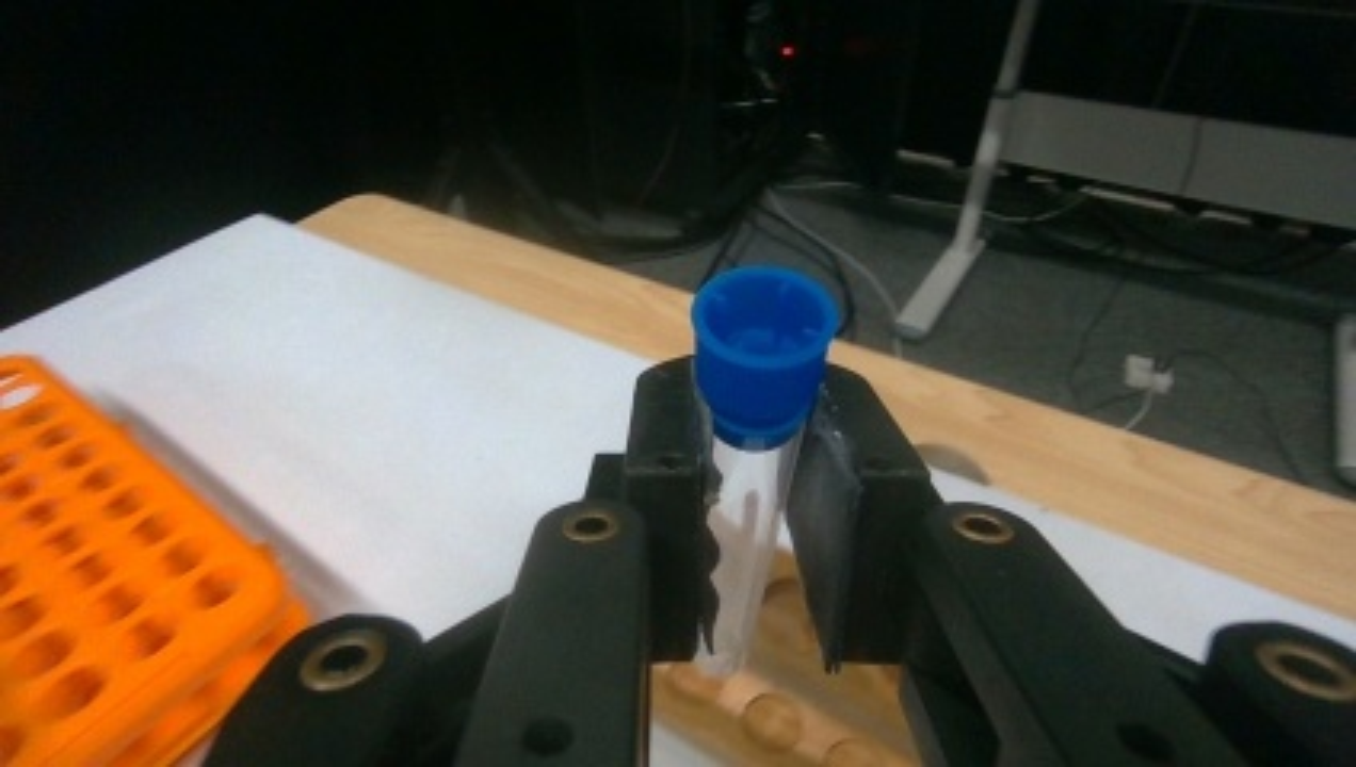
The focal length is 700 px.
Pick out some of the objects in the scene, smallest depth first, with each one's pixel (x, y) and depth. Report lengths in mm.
1. orange tube rack: [132, 618], 233 mm
2. white power plug: [1143, 372], 1334 mm

